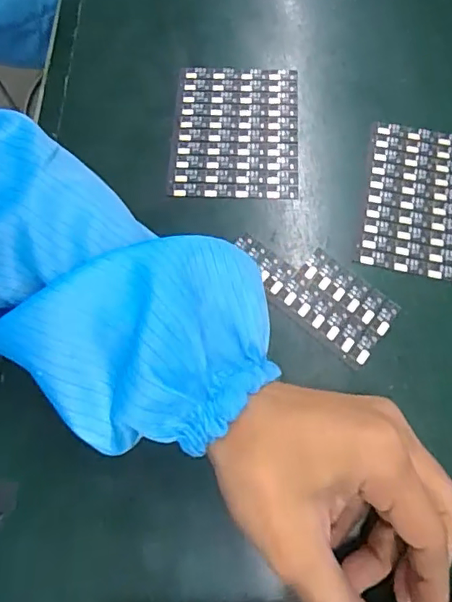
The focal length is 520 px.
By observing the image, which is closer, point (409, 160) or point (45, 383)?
point (45, 383)

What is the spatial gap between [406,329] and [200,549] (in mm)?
156

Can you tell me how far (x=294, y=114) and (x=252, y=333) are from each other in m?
0.16

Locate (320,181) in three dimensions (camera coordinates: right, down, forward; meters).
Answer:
(0.062, -0.080, 0.325)

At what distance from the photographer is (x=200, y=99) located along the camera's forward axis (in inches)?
13.43

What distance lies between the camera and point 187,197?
0.33 metres

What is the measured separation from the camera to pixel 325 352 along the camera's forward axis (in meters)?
0.30

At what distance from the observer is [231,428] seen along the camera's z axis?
0.24 m

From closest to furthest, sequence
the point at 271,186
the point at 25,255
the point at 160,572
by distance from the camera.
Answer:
the point at 25,255, the point at 160,572, the point at 271,186

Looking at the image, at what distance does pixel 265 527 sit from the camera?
23.4 centimetres

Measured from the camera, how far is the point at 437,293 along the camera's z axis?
307 millimetres

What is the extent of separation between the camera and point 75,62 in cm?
35.3

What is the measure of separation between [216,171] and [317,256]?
86 millimetres

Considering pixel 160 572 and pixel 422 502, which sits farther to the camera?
pixel 160 572

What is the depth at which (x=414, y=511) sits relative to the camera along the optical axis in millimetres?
225

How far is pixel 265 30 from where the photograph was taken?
348 mm

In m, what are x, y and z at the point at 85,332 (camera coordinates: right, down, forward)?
(-0.066, 0.011, 0.258)

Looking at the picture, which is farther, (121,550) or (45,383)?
(121,550)

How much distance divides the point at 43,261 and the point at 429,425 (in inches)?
8.56

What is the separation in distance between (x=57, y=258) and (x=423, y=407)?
0.21 m

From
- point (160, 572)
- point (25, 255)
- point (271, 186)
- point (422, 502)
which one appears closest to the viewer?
point (422, 502)

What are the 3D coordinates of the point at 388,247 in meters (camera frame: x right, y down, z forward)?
(0.100, -0.035, 0.314)

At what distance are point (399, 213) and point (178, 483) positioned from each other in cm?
19.7
